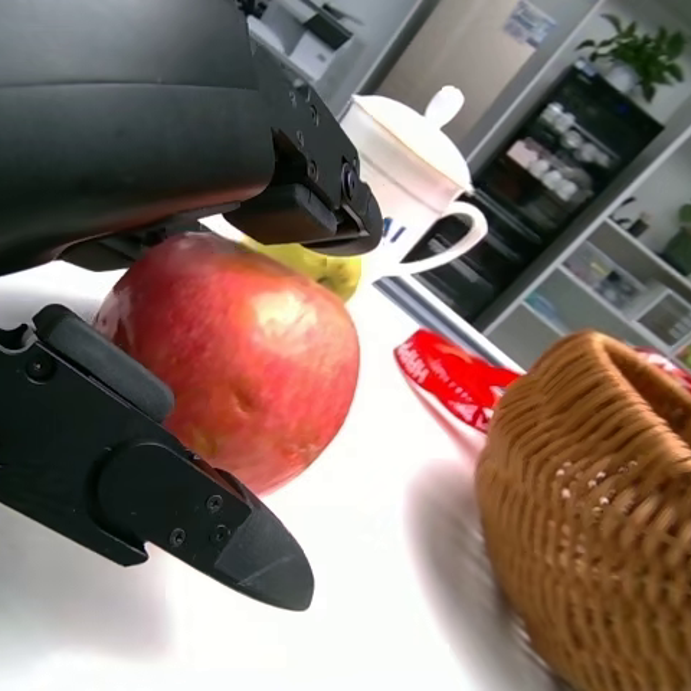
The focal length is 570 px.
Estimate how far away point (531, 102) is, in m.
3.033
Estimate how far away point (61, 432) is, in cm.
8.8
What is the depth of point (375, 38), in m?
2.901
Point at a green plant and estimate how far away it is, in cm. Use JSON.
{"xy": [652, 53], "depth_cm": 293.2}
